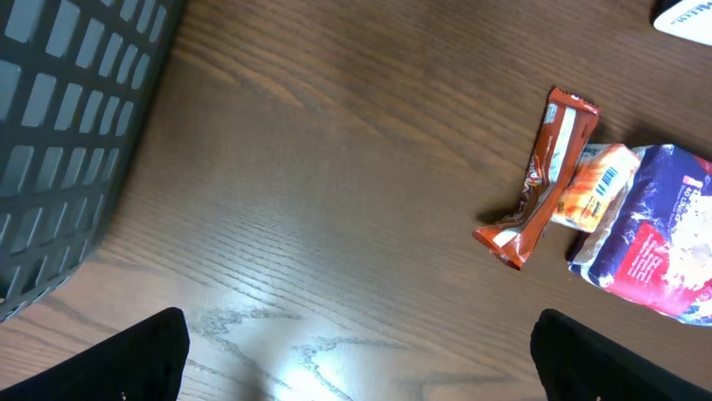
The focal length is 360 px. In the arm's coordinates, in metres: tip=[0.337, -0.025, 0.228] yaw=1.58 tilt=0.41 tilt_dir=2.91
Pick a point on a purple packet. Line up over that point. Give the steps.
Purple packet: pixel (641, 257)
Going straight down, the gripper lands at: (331, 221)
Gap right in the picture ~ 0.255 m
Gap up in the picture ~ -0.023 m
Picture right, in the arm's axes = (cos(yaw), sin(yaw)) = (cos(1.58), sin(1.58)) = (-0.009, 1.000)
Picture up, in the arm's axes = (-sin(yaw), cos(yaw)) = (-1.000, -0.009)
Move = gap right * picture right + gap up * picture up = 0.255 * (-0.009, 1.000) + (-0.023) * (-1.000, -0.009) = (0.021, 0.255) m
New position = tip + move = (0.337, -0.025) + (0.021, 0.255) = (0.358, 0.230) m
Distance to move = sqrt(0.021**2 + 0.255**2) = 0.256 m
Lined up before moving (within 0.02 m)? 0.256 >= 0.02, so no
